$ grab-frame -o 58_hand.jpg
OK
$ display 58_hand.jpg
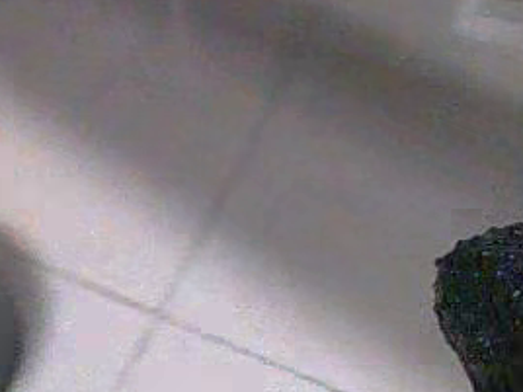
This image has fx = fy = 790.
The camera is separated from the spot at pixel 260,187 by 83.1 centimetres.
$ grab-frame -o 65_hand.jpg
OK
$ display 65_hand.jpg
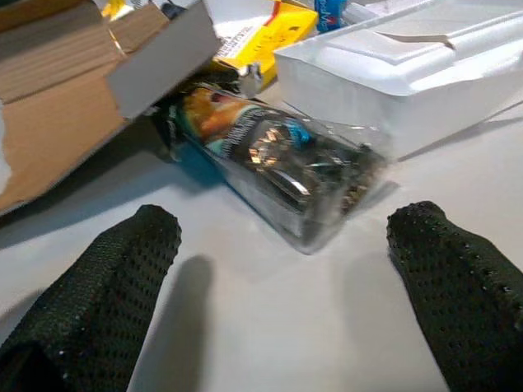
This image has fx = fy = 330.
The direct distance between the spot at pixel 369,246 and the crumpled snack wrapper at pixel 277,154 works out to 4.5 centimetres.
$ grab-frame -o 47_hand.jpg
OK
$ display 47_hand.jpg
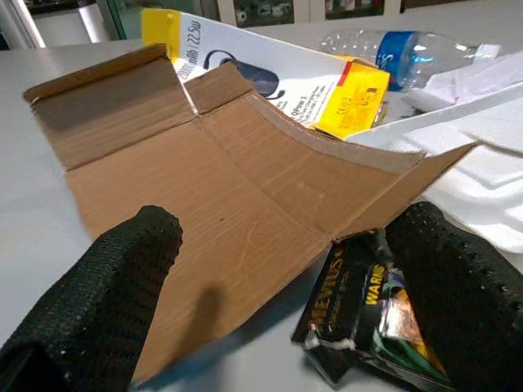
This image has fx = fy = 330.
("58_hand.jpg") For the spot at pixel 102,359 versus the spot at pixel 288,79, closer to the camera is the spot at pixel 102,359.
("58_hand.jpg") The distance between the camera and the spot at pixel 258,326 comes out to 74.8 centimetres.
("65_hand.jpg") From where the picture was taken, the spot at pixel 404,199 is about 12.8 centimetres away.
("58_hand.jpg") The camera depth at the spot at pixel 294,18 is 94.7 centimetres.
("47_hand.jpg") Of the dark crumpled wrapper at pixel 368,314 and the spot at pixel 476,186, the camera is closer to the dark crumpled wrapper at pixel 368,314.
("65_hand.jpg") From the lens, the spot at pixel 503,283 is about 6.2 centimetres away.
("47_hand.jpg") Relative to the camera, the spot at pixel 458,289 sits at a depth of 7.2 centimetres.
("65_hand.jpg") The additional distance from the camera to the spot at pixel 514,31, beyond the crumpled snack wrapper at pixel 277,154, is 4.2 centimetres.
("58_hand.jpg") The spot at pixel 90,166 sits 84.5 centimetres from the camera.
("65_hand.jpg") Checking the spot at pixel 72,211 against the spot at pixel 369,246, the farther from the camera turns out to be the spot at pixel 72,211.
